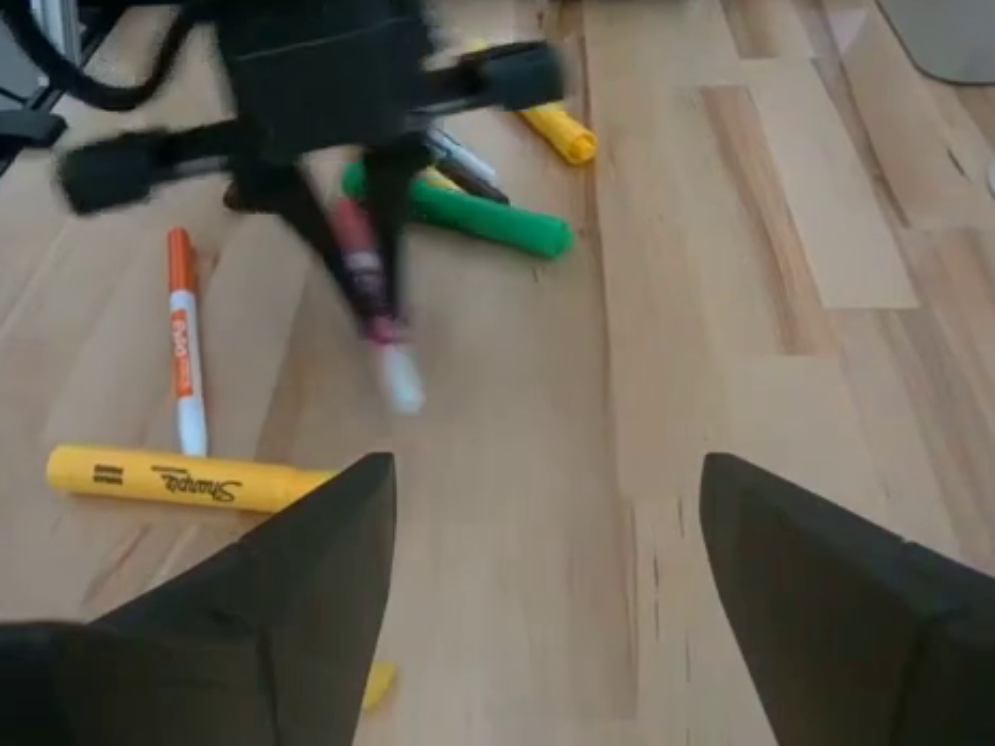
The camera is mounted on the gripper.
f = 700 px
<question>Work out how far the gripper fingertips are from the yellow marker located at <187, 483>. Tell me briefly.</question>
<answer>About 7.2 inches.</answer>
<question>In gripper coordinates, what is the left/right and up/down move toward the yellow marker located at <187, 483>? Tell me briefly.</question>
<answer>It's 4.7 inches left and 2.8 inches down.</answer>
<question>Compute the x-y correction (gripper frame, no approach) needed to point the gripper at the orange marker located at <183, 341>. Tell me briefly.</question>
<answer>Shift 5.6 inches left and 1.6 inches down.</answer>
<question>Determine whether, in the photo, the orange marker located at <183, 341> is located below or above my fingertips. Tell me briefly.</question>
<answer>In the photo, the orange marker located at <183, 341> is above the fingertips.</answer>
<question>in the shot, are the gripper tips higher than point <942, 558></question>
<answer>Yes.</answer>
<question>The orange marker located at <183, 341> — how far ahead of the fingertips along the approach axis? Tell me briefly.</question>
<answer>7.3 inches from the fingertips.</answer>
